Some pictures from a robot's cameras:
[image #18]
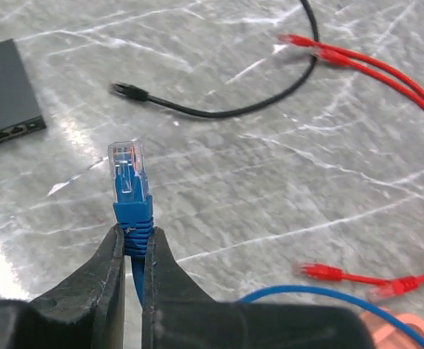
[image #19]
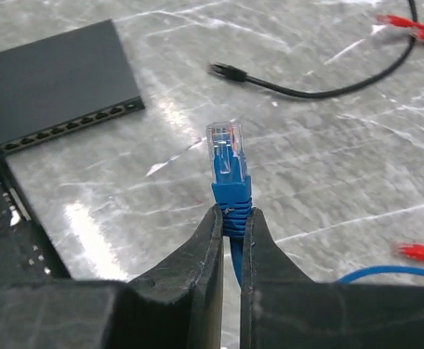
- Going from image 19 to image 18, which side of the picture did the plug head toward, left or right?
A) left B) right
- A
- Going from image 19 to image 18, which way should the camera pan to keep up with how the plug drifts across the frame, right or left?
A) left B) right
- A
